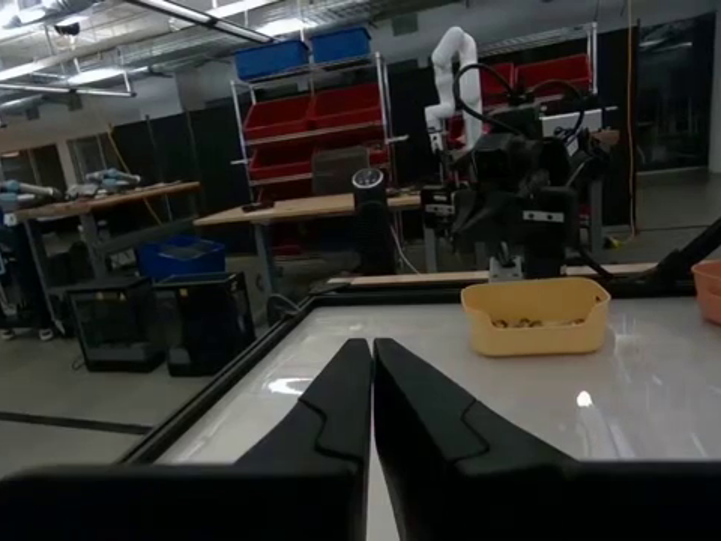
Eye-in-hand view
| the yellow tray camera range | 0.59m |
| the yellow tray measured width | 0.14m |
